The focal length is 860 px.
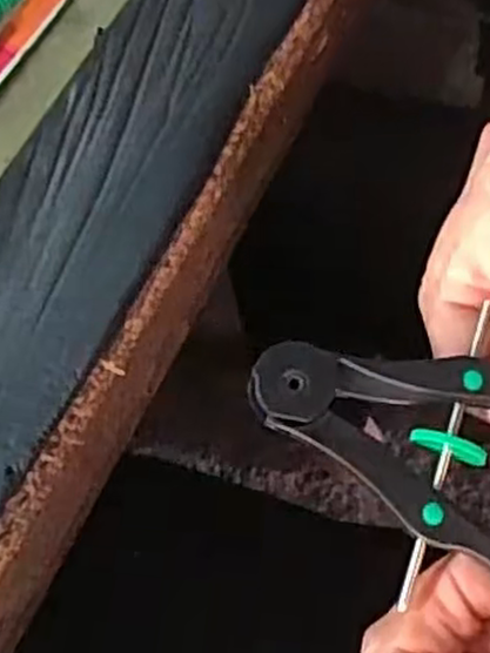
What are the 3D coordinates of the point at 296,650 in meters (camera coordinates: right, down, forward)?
(0.030, 0.188, 0.511)

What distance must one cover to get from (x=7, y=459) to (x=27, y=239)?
0.059 metres

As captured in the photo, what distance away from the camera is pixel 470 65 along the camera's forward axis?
91.1cm

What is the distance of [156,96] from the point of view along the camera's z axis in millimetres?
240

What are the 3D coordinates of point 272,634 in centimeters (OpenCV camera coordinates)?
(1.6, 18.0, 51.4)

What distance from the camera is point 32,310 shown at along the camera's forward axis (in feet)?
0.700

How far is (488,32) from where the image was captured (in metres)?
0.822

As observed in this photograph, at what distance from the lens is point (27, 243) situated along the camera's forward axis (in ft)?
0.727

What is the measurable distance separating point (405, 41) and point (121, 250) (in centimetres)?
75.0

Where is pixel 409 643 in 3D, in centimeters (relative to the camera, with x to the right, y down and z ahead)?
(3.5, 6.7, 18.8)

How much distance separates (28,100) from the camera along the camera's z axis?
0.842 ft

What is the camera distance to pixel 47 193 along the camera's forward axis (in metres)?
0.228

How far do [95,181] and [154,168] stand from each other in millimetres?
16

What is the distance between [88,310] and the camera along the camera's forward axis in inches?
8.29

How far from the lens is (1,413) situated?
202 mm
